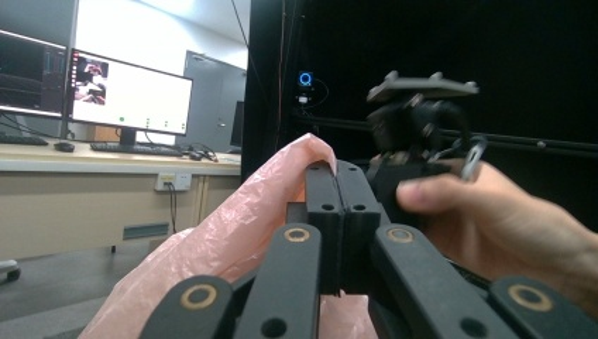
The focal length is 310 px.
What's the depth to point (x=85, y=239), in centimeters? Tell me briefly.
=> Looking through the camera, point (x=85, y=239) is about 132.0 centimeters away.
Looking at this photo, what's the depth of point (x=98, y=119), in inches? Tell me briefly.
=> The distance from the camera to point (x=98, y=119) is 61.9 inches.
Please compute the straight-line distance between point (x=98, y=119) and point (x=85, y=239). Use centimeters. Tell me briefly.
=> distance from point (x=98, y=119) to point (x=85, y=239) is roughly 62.6 centimeters
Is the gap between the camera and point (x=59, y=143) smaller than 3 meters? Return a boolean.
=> True
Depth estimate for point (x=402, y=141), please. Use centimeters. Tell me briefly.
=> From the lens, point (x=402, y=141) is about 21.5 centimeters away.
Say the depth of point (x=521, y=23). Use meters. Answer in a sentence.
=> Seen from the camera, point (x=521, y=23) lies at a depth of 0.965 meters.
